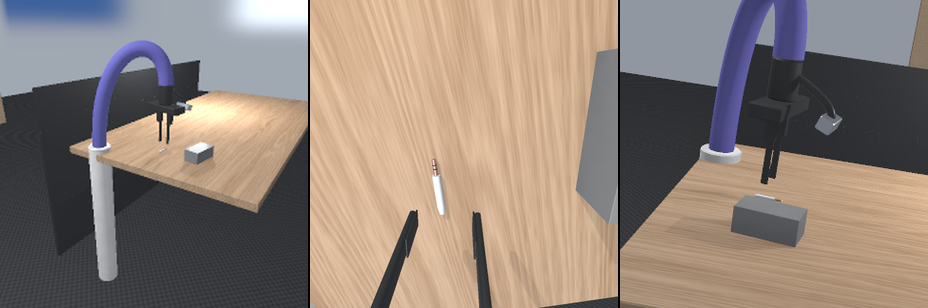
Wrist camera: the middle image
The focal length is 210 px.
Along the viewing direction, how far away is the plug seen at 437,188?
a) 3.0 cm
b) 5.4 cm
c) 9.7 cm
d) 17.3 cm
d
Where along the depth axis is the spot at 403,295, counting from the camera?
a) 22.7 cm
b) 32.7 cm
a
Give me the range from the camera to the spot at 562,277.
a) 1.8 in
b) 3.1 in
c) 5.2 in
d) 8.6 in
d
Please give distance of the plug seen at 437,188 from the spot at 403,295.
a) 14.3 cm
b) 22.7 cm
a
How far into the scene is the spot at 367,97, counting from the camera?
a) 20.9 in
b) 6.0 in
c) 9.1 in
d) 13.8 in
b
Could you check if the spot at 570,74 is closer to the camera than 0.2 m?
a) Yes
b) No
a
